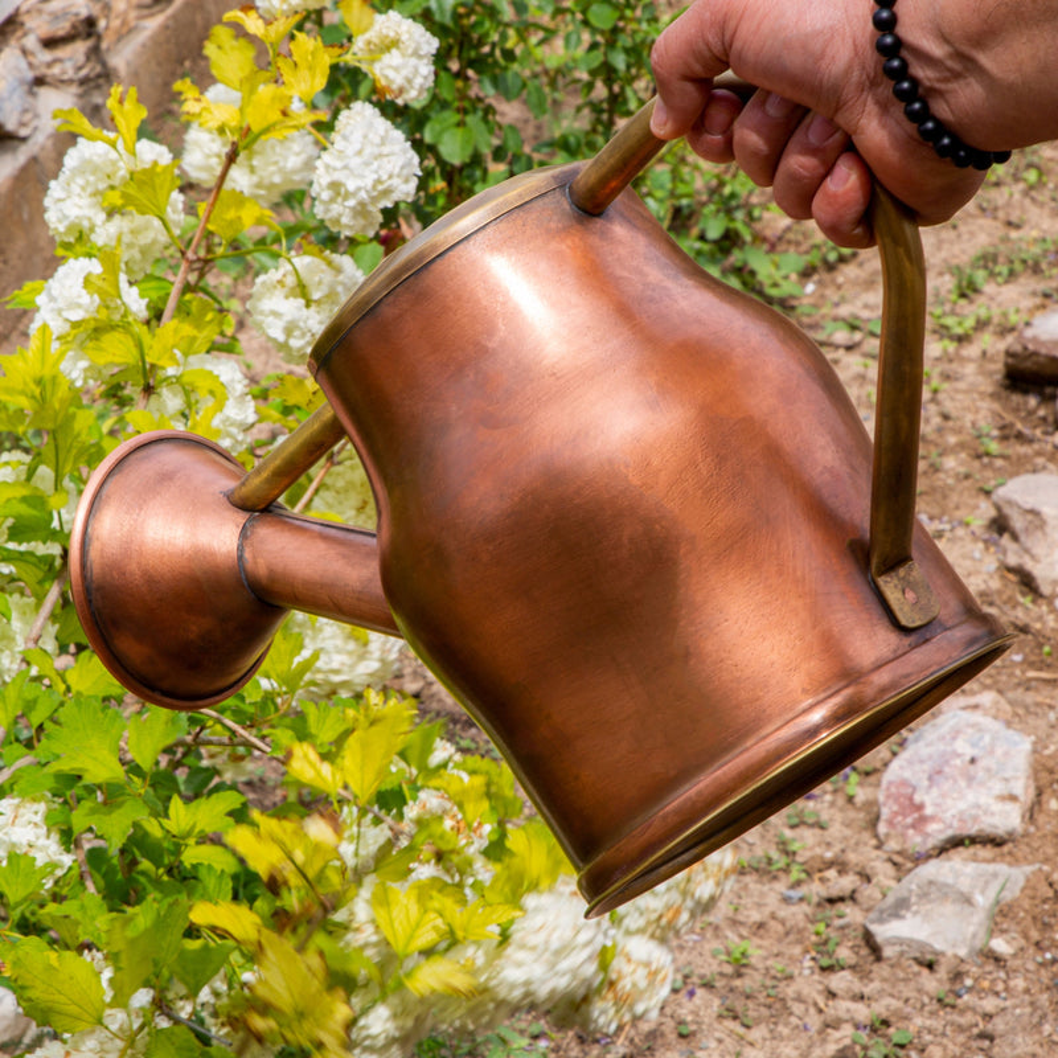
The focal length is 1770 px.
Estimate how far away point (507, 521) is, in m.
0.626
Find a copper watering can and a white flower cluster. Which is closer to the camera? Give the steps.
Copper watering can: pixel (573, 521), depth ≈ 61.9 cm
White flower cluster: pixel (90, 209), depth ≈ 98.9 cm
Depths: 61.9 < 98.9
Answer: copper watering can
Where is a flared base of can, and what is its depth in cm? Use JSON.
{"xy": [788, 762], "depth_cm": 59.4}
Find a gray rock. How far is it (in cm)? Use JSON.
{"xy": [943, 909], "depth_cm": 125.8}
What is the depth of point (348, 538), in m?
0.752
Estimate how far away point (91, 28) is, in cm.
167.8
